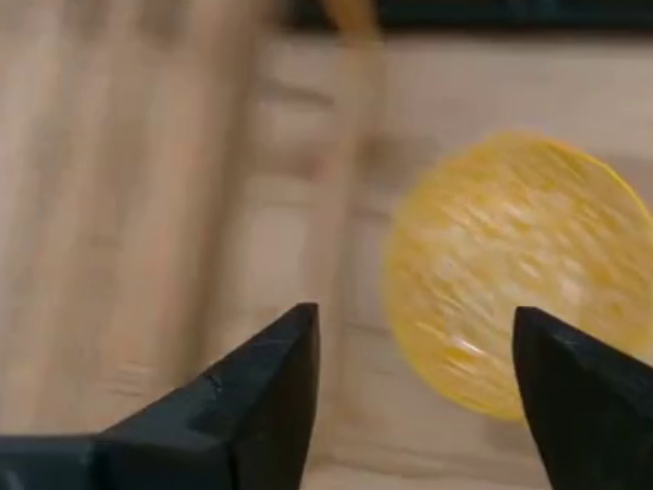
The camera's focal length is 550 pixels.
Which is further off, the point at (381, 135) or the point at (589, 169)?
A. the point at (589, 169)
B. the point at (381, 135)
B. the point at (381, 135)
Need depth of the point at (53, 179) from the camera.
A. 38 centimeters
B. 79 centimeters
A. 38 centimeters
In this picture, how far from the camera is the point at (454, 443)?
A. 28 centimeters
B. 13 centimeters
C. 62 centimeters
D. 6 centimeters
A. 28 centimeters
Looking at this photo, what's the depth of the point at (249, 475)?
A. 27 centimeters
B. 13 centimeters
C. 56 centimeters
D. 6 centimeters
D. 6 centimeters
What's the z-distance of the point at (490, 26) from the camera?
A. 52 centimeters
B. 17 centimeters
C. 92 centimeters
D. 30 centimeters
D. 30 centimeters
